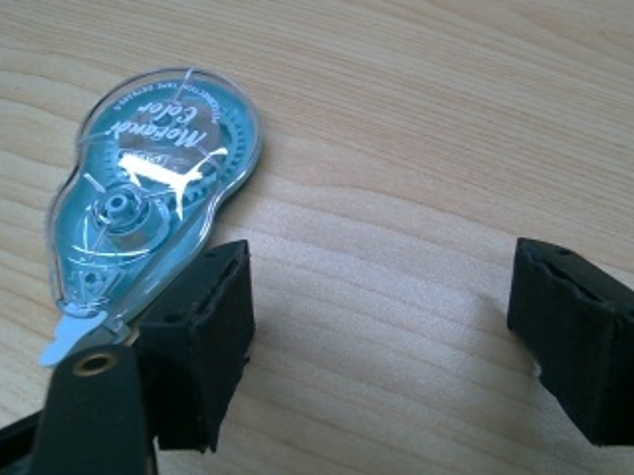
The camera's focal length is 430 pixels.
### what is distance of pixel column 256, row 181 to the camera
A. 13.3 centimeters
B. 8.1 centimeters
A

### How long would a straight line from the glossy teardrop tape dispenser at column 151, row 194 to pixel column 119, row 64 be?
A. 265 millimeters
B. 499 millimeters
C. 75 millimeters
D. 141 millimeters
C

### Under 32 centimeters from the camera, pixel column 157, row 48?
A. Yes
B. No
A

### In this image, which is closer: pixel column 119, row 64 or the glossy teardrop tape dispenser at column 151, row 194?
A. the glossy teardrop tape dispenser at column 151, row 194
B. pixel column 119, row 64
A

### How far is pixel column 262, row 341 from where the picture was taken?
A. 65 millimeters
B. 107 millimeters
B

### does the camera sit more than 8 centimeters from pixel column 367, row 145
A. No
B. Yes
B

